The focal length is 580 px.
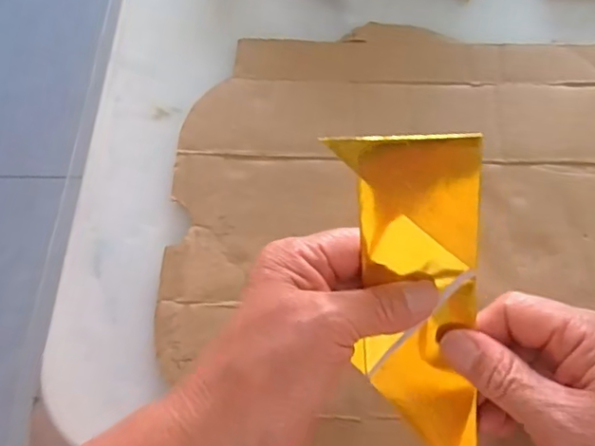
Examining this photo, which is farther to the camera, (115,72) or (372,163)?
(115,72)

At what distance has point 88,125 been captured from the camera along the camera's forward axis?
1.293 feet

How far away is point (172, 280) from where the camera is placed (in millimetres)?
345

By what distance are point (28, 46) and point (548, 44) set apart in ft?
3.005

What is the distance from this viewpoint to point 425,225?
254mm

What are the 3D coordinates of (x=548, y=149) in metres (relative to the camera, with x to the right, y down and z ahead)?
(0.159, -0.047, 0.358)

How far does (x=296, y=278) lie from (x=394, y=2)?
25.7 centimetres

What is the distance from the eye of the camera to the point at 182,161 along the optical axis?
14.49 inches

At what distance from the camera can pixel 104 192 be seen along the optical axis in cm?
36.8

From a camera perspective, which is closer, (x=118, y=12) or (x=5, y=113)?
(x=118, y=12)

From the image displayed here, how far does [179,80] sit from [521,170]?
233 millimetres

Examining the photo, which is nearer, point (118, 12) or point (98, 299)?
point (98, 299)

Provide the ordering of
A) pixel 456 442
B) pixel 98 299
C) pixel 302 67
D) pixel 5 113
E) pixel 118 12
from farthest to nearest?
pixel 5 113 > pixel 118 12 > pixel 302 67 > pixel 98 299 > pixel 456 442

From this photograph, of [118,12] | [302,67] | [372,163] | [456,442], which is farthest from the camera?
[118,12]

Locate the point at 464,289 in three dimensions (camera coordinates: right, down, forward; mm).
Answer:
(78, 30, 269)

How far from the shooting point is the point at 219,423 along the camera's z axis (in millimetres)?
227

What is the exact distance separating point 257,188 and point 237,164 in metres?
0.021

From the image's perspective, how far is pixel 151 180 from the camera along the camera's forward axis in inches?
14.53

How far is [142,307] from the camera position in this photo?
0.344m

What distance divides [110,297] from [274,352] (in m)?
0.157

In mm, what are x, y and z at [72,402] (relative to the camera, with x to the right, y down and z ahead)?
(-123, 97, 328)

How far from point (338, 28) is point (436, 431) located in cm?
27.0

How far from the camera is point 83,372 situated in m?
0.334
